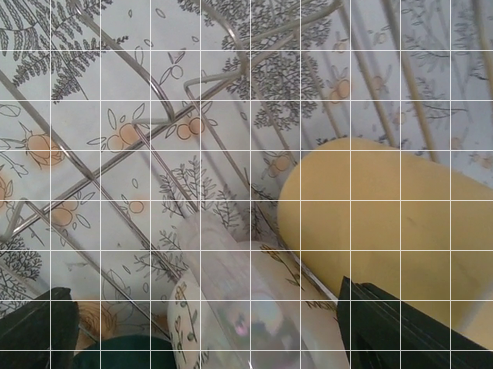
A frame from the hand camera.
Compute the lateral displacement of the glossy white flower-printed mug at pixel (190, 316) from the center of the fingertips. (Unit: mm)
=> 12 mm left, approximately.
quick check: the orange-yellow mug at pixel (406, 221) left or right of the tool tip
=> Confirmed: right.
